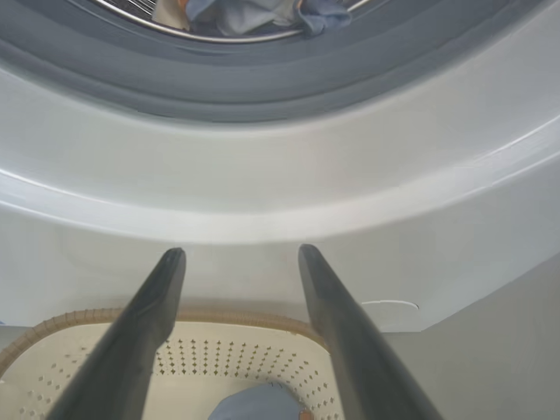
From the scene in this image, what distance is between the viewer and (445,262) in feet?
0.815

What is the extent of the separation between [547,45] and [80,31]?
0.215 m

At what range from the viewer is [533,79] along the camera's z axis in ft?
0.479

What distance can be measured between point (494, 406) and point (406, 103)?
0.443m

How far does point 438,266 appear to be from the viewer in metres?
0.254

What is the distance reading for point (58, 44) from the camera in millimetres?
110

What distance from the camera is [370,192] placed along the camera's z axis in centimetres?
19.1

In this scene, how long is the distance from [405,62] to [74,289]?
290 mm

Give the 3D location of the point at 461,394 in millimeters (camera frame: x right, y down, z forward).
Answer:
(233, 238, 388)

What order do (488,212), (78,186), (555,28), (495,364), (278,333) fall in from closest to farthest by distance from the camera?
(555,28), (78,186), (488,212), (278,333), (495,364)

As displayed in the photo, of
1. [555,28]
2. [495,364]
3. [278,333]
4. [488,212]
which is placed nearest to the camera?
[555,28]

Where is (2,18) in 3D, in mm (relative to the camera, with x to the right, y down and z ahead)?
(-116, -80, 99)

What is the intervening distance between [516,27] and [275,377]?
0.349m

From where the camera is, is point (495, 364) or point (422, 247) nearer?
point (422, 247)

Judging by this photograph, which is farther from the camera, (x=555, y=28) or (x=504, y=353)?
(x=504, y=353)

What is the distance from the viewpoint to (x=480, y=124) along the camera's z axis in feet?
0.533

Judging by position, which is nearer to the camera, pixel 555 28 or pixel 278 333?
pixel 555 28

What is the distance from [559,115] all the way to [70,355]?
0.400 m

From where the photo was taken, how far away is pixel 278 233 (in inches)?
7.84

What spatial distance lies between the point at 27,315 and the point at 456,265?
416mm

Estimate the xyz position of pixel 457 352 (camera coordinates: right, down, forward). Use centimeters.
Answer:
(24.8, 20.0, 42.6)

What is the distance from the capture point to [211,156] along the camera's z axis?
0.538 feet

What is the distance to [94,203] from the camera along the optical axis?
0.170 meters
